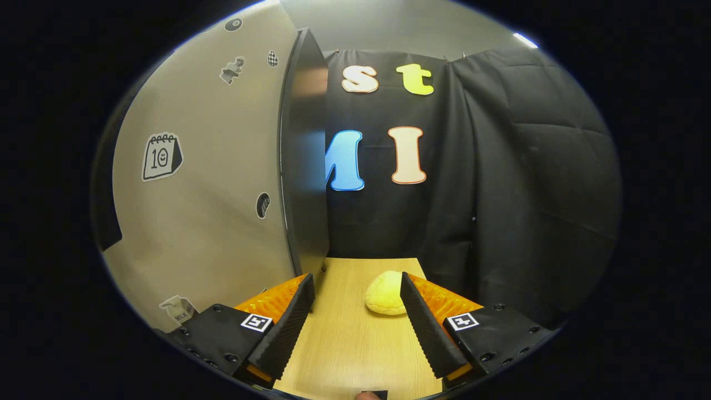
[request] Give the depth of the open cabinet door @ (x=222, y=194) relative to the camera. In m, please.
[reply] roughly 0.161 m
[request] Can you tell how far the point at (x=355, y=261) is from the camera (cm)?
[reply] roughly 73.5 cm
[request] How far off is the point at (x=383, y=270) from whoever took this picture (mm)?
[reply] roughly 652 mm
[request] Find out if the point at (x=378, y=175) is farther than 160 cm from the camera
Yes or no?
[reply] no
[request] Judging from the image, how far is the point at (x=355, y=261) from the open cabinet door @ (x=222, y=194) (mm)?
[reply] roughly 663 mm
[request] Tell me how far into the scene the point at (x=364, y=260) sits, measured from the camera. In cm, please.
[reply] roughly 75.0 cm
